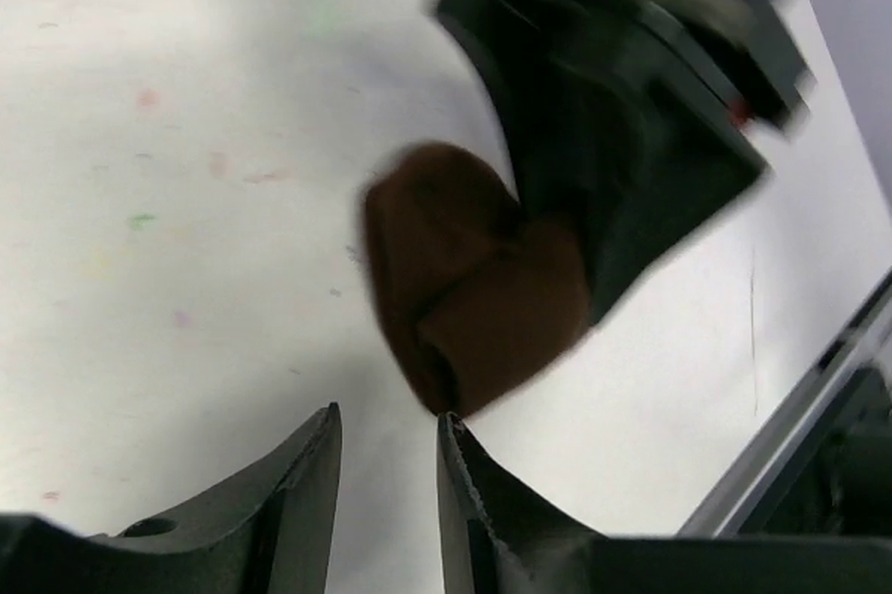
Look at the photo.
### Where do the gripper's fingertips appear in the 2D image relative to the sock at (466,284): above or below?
The gripper's fingertips appear below the sock at (466,284) in the 2D image.

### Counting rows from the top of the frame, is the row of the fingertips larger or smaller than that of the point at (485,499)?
The row number is smaller for the fingertips.

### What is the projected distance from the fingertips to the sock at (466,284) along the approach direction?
Around 66 mm to go.

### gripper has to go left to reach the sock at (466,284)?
No.

